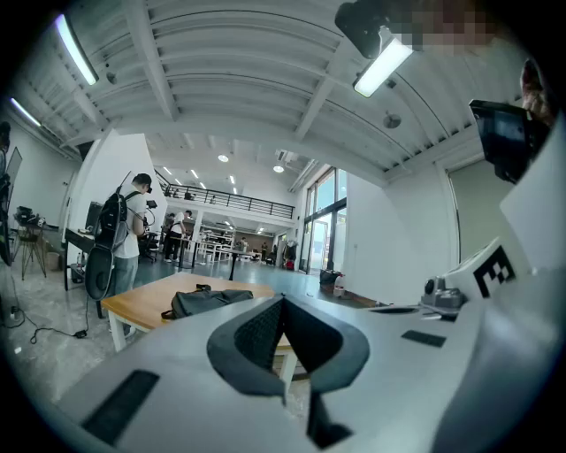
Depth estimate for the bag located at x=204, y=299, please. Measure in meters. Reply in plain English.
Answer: From the viewpoint of this photo, the bag located at x=204, y=299 is 0.68 m away.
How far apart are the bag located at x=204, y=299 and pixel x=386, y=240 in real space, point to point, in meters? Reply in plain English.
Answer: The estimated distance from pixel x=386, y=240 to the bag located at x=204, y=299 is 2.83 m.
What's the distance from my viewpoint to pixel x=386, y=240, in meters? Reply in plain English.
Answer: Pixel x=386, y=240 has a depth from the camera of 2.12 m.
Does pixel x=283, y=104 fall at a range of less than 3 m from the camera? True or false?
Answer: true
